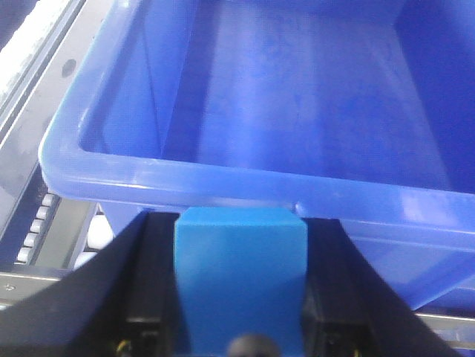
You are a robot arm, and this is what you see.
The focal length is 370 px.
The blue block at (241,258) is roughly 1.2 in across.
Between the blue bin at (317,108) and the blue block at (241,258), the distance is 15.1 in.
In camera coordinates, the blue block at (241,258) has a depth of 3.7 in.
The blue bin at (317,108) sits 17.7 in from the camera.
